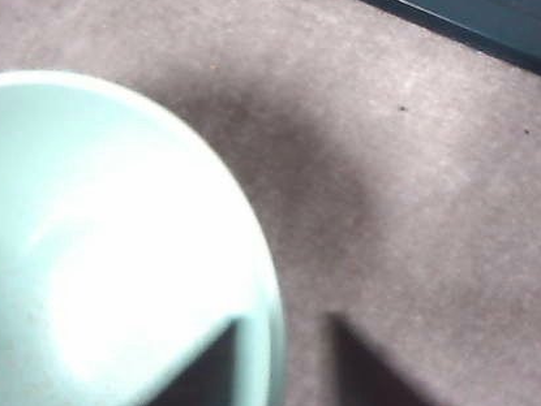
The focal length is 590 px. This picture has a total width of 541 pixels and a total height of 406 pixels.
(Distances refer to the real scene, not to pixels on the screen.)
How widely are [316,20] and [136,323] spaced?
106 millimetres

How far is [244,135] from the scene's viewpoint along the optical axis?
0.180 m

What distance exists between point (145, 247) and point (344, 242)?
2.29 inches

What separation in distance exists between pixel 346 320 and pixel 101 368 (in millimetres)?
73

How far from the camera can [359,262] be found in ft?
0.550

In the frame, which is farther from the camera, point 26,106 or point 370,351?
point 26,106

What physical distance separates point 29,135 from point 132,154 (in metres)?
0.026

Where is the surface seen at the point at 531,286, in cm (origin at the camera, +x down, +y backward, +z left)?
(2.3, -15.7, -7.0)

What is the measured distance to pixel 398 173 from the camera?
6.63 inches

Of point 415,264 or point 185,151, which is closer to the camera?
point 185,151

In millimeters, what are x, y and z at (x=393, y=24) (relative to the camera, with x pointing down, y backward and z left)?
(-54, -174, -37)

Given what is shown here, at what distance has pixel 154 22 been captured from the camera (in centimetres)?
19.1

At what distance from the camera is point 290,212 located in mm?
174

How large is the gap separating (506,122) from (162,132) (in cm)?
9.5

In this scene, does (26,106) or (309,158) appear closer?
(26,106)

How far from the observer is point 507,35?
0.161 metres

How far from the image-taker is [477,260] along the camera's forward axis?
161 millimetres

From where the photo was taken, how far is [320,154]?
0.571 ft

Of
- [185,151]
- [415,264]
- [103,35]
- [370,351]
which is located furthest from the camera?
[103,35]

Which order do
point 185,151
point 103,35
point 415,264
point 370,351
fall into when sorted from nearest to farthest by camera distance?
point 370,351
point 185,151
point 415,264
point 103,35

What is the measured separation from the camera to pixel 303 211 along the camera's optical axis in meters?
0.173

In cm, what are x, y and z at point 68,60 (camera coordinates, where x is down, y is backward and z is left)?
(-4.7, -19.5, 6.7)

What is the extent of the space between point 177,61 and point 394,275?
3.72 inches
